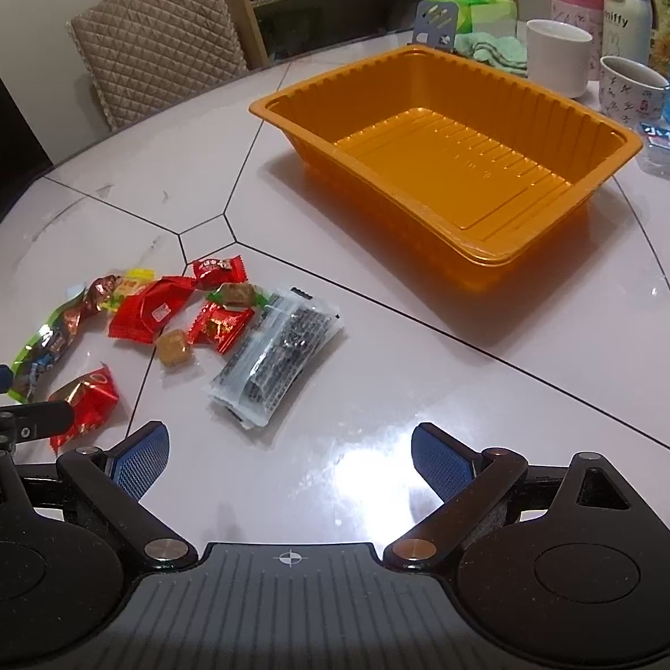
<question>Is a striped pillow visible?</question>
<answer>no</answer>
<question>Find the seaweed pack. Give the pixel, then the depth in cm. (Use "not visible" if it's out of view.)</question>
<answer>column 276, row 354, 24.1 cm</answer>
